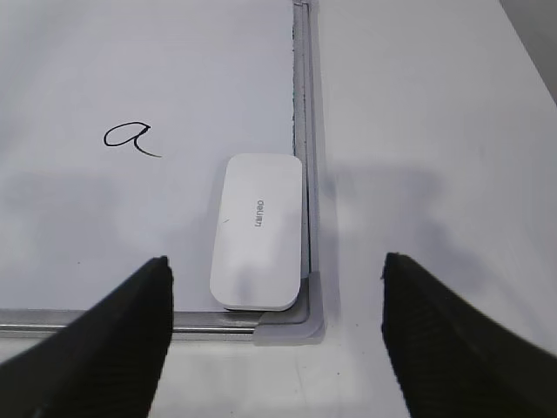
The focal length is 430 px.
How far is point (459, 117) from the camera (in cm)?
41.8
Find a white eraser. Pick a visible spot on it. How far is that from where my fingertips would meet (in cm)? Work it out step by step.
Where the fingertips would meet: pixel (276, 282), depth ≈ 12.1 cm
White eraser: pixel (258, 239), depth ≈ 29.7 cm
Ahead = object depth - fingertip depth = 29.7 - 12.1 = 17.6 cm
Right of the fingertips ≈ -1.5 cm
Down from the fingertips ≈ 0.7 cm
Straight-line distance = sqrt(ahead^2 + right^2 + down^2) = sqrt(17.6^2 + (-1.5)^2 + 0.7^2) = 17.7 cm
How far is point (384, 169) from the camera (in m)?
0.383
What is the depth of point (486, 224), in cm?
34.9
